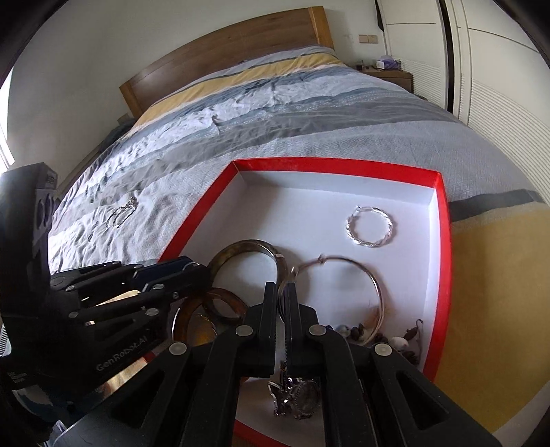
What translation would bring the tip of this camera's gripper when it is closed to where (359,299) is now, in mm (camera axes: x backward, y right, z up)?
(0, 52, -7)

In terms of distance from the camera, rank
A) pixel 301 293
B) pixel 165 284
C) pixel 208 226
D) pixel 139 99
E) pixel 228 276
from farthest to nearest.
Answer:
pixel 139 99 > pixel 208 226 > pixel 228 276 > pixel 301 293 > pixel 165 284

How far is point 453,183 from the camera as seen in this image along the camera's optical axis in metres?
0.16

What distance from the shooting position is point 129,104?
1312mm

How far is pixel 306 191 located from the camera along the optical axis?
0.20 m

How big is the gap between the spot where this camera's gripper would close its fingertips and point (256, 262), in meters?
0.05

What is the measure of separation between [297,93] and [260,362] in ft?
2.13

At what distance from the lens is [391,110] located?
11.75 inches

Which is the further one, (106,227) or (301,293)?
(106,227)

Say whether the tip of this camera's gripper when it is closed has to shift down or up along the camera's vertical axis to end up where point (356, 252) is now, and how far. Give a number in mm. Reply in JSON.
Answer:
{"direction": "up", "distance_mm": 23}

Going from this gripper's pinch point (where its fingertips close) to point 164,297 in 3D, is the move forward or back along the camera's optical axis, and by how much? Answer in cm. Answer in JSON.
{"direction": "back", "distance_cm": 1.8}

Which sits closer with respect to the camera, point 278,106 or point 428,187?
point 428,187

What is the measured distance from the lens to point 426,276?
0.12 meters

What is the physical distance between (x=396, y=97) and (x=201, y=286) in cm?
51.5

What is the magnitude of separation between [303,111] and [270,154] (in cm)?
18.9

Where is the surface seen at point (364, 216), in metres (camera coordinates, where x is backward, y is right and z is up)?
(-0.168, 0.071, 0.015)

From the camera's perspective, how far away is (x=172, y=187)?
29.9cm

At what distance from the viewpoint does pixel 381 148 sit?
0.719ft

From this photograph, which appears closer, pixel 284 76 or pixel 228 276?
pixel 228 276

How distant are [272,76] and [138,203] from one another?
1042 mm

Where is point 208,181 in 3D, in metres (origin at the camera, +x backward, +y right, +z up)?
(-0.270, -0.098, 0.072)

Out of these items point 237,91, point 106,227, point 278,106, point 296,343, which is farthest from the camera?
point 237,91

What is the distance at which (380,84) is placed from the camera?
0.45 meters

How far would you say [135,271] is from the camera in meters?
0.14

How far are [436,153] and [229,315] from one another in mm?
283

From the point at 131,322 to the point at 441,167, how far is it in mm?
299

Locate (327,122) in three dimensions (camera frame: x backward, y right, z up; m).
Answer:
(-0.302, 0.076, 0.180)
